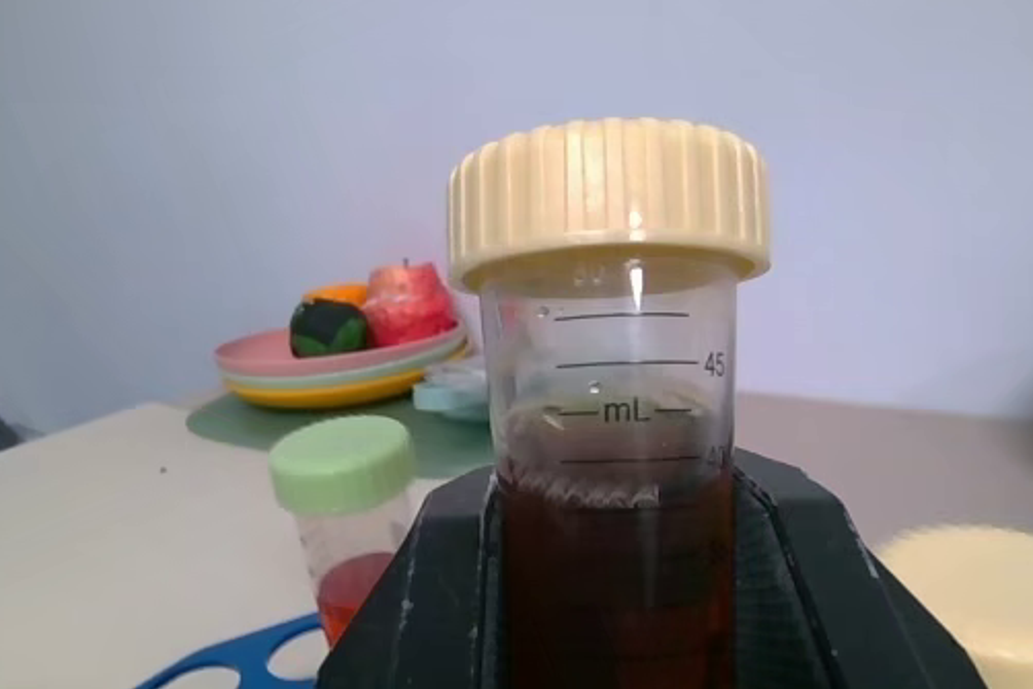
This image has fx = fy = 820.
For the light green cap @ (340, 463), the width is 1.3 inches.
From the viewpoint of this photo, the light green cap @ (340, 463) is 7.4 inches away.
